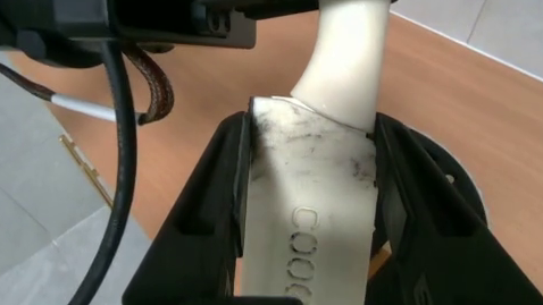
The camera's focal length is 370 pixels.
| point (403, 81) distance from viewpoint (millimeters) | 556 |
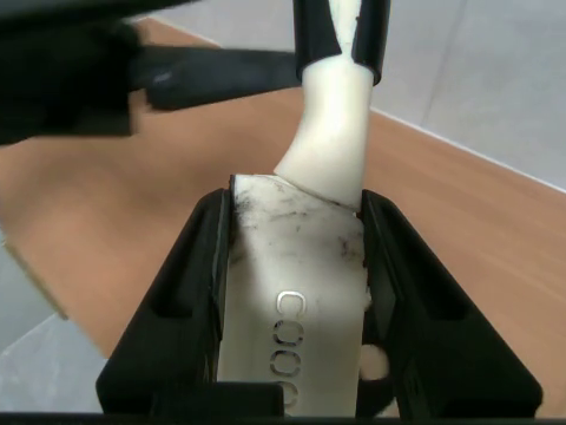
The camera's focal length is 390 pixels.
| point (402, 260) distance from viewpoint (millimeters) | 96 |
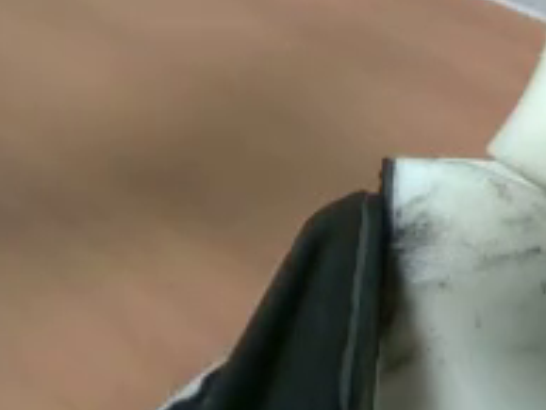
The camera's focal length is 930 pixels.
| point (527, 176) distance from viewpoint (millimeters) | 116 |
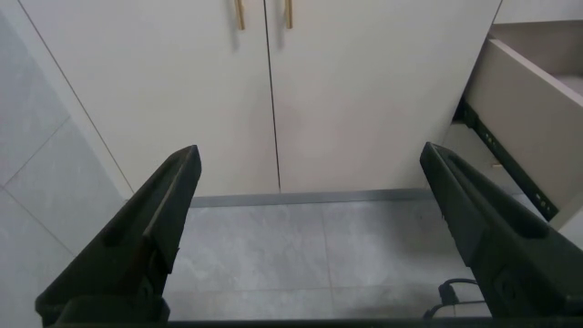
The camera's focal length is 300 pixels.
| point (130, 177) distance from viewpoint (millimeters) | 784 |
